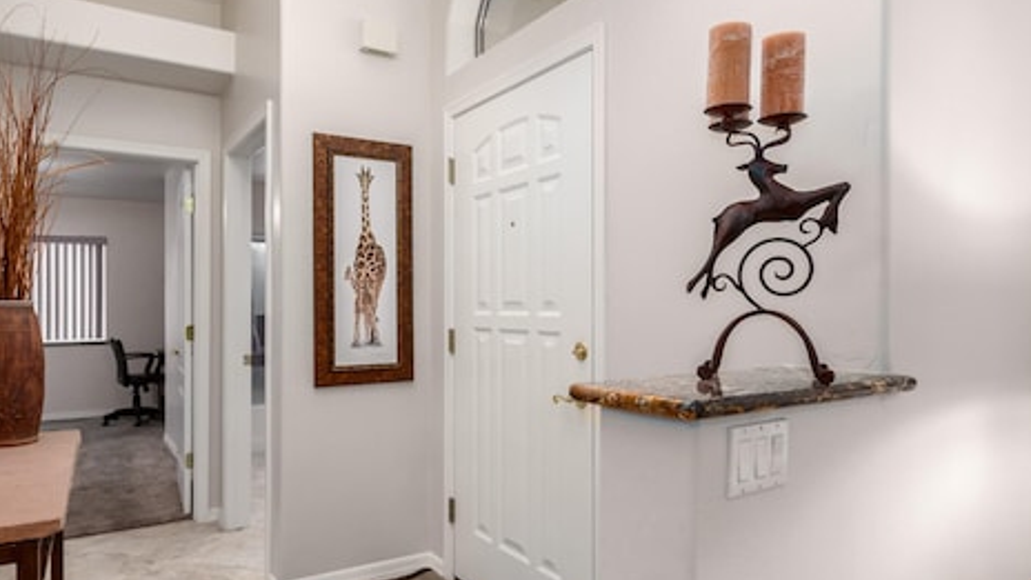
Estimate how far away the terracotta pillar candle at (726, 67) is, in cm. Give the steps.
Edge pixels: (730, 22), (727, 110)
Physical size ≈ 16.5 cm
Size in the image = √((730 - 727)² + (110 - 22)²) = 88 px
Focal length ≈ 660 px
Distance = focal length · physical size / size in the image = 660 · 16.5 / 88 = 123.8 cm
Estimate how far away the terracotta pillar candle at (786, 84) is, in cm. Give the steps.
Edge pixels: (783, 31), (782, 125)
Physical size ≈ 17.7 cm
Size in the image = √((783 - 782)² + (125 - 31)²) = 94 px
Distance = focal length · physical size / size in the image = 660 · 17.7 / 94 = 124.3 cm
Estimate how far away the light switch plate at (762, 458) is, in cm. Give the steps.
Edge pixels: (756, 421), (756, 492)
Physical size ≈ 11.9 cm
Size in the image = 492 - 421 = 71 px
Distance = focal length · physical size / size in the image = 660 · 11.9 / 71 = 110.6 cm
